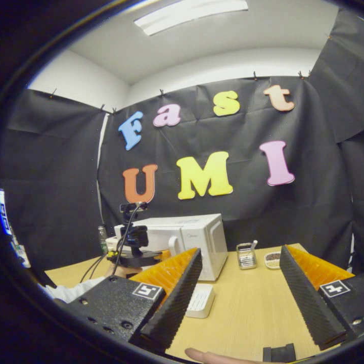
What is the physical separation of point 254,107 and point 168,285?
3.887 ft

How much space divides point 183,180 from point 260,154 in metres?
0.524

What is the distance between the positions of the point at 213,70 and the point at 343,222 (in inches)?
79.86

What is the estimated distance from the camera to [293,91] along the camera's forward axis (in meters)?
0.813

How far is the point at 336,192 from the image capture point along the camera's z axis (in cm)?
59.3

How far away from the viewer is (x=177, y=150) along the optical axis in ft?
3.670

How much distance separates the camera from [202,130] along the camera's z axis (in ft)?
3.545

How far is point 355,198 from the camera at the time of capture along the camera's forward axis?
1.574ft

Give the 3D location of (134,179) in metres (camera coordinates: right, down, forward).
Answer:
(-0.358, -0.028, 1.179)

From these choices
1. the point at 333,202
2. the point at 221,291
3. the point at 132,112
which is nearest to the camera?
the point at 221,291

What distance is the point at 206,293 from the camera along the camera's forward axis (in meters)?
0.361

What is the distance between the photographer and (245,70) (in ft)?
3.957

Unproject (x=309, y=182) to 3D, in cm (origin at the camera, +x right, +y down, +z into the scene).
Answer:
(71.5, -0.2, 71.2)

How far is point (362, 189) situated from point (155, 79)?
2530mm

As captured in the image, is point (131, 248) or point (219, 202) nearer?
point (131, 248)

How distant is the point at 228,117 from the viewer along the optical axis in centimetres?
101.2

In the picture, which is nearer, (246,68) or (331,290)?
(331,290)
